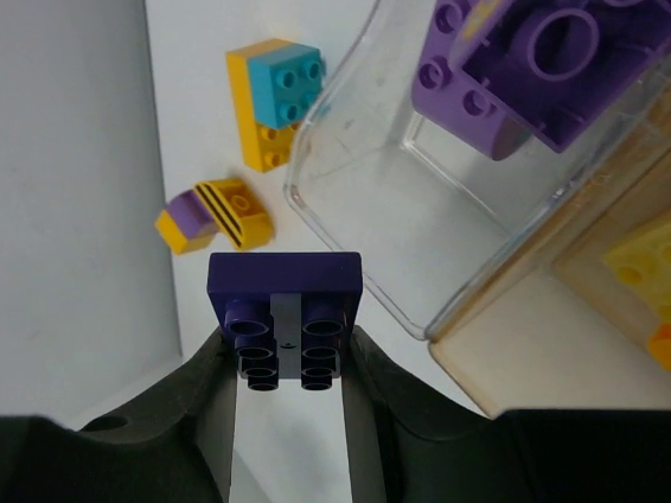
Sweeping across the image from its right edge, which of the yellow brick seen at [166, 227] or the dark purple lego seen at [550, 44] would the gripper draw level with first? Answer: the dark purple lego
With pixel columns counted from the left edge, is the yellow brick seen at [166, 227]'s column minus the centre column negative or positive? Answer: negative
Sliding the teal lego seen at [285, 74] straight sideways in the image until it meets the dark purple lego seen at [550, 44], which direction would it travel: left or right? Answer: right
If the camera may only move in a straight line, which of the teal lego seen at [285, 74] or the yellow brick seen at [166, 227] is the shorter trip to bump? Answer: the teal lego
